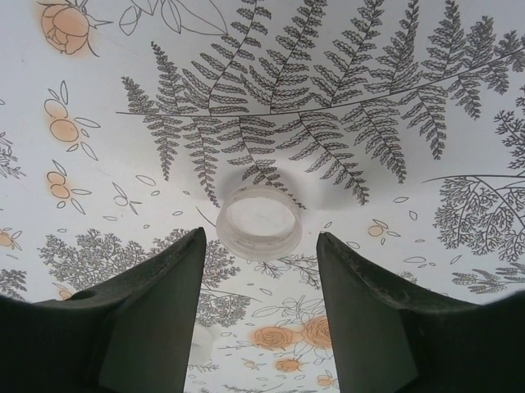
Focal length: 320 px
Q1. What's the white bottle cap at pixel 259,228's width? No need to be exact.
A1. Looks like 4 centimetres.

